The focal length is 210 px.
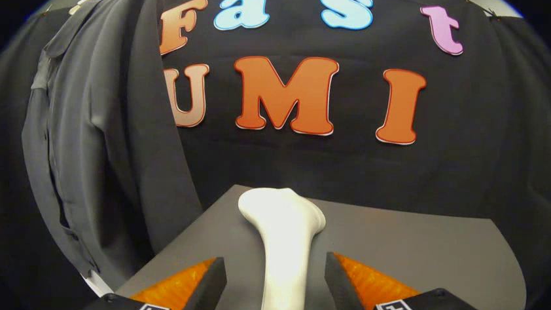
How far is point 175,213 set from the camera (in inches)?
10.33

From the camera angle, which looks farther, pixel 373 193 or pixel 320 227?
pixel 373 193

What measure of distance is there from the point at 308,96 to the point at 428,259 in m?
0.707

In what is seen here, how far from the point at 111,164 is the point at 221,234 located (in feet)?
0.570

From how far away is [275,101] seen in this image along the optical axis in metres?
0.807

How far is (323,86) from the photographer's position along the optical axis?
741 millimetres

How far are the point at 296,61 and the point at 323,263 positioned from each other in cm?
74.7

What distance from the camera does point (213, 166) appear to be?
3.321ft

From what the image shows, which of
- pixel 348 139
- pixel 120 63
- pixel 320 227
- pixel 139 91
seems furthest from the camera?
pixel 348 139

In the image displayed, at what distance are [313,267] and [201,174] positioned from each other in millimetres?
946

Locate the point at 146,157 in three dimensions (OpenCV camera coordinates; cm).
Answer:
(-14.6, 0.0, 21.3)

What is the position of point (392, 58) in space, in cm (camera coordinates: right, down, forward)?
(42.8, -42.4, 63.2)

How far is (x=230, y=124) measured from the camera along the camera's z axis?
2.954 ft

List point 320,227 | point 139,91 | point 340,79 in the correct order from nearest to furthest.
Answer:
point 139,91
point 320,227
point 340,79

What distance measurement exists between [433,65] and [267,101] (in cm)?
69.2

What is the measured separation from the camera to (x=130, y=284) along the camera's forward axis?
151 mm

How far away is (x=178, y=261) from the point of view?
204mm

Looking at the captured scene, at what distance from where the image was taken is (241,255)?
0.737 feet

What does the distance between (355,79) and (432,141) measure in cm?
41.8

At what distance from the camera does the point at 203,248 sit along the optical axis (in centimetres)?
23.2

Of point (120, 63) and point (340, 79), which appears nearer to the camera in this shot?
point (120, 63)

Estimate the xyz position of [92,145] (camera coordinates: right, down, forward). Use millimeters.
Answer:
(-159, -15, 137)

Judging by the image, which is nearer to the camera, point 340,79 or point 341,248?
point 341,248
